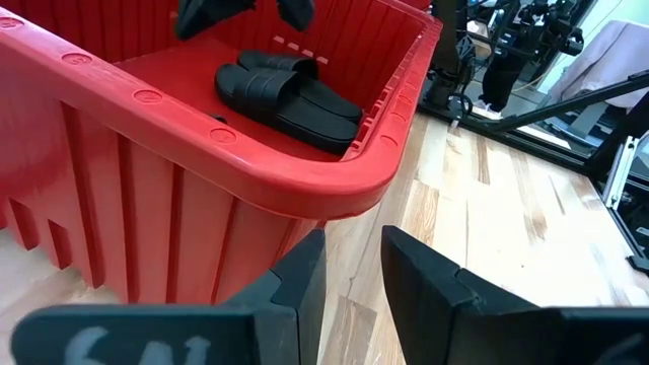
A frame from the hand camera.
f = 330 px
Which of these is closer to the viewer: point column 228, row 256 or point column 620, row 260?
point column 228, row 256
What's the depth to point column 372, row 61?
roughly 58.1 cm
Say which is nearer to the lens: point column 610, row 348 or point column 479, row 113.
point column 610, row 348
how about point column 297, row 249, is it farther than 4 cm from the camera
Return a boolean.
true
Give the 3D distance separating point column 479, row 113 and point column 203, row 191.
roughly 78.6 cm
If I'm looking through this camera, how far away is point column 203, row 191?
roughly 14.6 cm
What is the true 3D distance from point column 228, row 256 to point column 297, row 249?
roughly 9.7 cm
